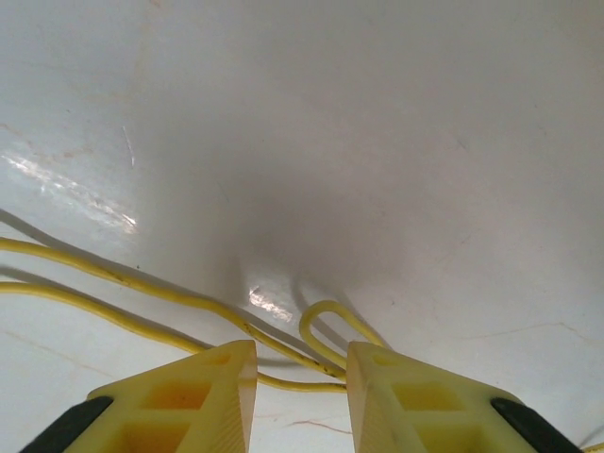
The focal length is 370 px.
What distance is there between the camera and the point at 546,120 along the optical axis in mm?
105

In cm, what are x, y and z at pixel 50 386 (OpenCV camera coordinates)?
(-7.1, 4.6, 10.5)

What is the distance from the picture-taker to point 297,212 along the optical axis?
10.0cm

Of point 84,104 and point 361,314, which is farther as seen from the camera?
point 361,314

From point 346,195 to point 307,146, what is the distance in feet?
0.057

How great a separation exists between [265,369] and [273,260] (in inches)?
1.49

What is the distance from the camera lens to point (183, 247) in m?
0.098

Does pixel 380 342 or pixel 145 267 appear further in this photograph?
pixel 380 342

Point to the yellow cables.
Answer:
[142,283]

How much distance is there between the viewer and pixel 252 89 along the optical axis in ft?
0.288

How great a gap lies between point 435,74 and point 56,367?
13.0 cm

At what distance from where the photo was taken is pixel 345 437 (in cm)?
13.3

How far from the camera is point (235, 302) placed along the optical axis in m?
0.106

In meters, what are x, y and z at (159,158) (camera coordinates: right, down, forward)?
(-0.034, -0.017, 0.089)

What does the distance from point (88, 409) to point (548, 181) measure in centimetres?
13.0

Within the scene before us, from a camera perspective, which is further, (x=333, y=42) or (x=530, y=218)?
(x=530, y=218)

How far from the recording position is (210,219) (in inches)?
3.81

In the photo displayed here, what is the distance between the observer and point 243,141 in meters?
0.092
